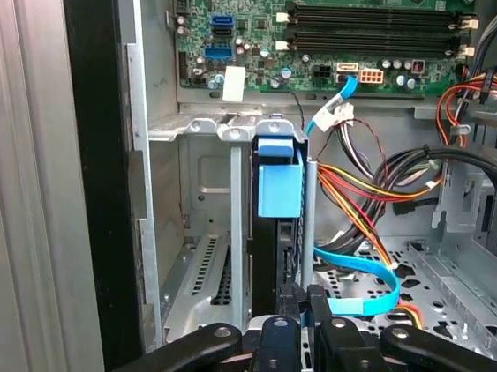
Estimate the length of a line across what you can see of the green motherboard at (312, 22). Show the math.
Real span ~ 22.8 cm
Opposite edges: (176, 22), (465, 22)
Span in pixels = 465 - 176 = 289 px
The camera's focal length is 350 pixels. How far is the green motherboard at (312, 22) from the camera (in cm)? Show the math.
Depth = focal length * real span / span in pixels = 350 * 22.8 / 289 = 27.6 cm
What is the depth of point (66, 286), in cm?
34.9
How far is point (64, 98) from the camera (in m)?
0.307
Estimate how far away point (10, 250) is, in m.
0.336
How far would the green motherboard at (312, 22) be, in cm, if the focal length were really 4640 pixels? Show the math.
Depth = focal length * real span / span in pixels = 4640 * 22.8 / 289 = 366.1 cm
